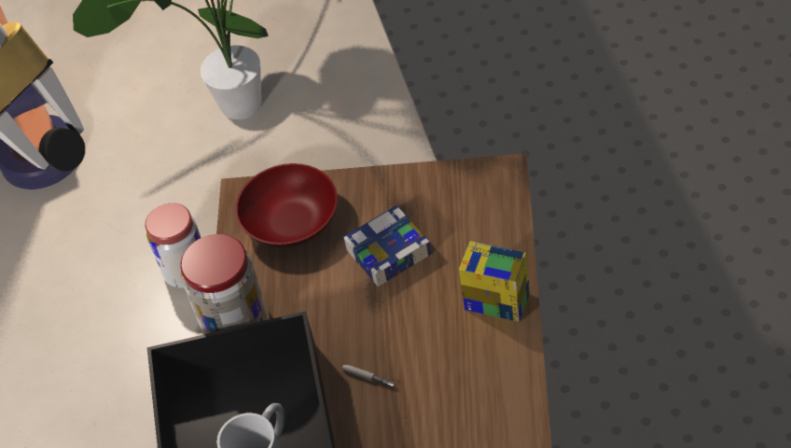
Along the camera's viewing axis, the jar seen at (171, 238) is 188 cm out.
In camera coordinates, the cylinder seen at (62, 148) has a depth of 165 cm.
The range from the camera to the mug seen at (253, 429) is 174 cm.
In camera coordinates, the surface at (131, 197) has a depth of 207 cm.
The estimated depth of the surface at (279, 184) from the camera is 203 cm.
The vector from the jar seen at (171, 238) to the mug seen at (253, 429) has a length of 29 cm.
